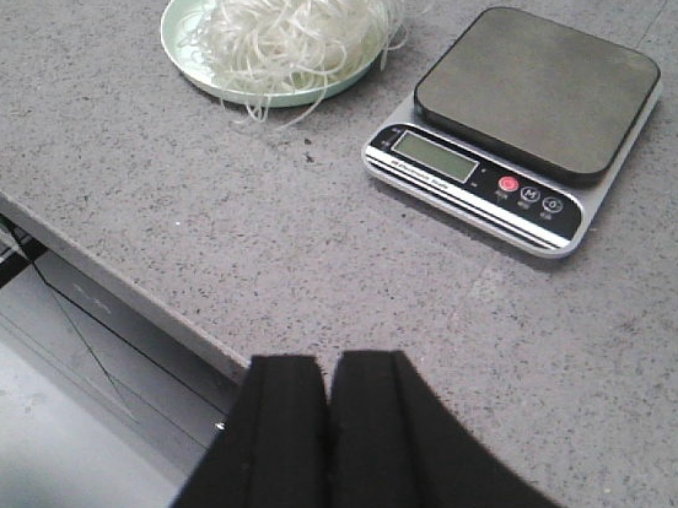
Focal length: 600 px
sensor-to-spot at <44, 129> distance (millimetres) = 432
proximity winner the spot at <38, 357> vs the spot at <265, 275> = spot at <265, 275>
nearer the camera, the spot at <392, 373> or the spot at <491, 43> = spot at <392, 373>
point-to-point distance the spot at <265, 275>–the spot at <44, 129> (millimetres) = 209
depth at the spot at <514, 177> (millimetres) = 391
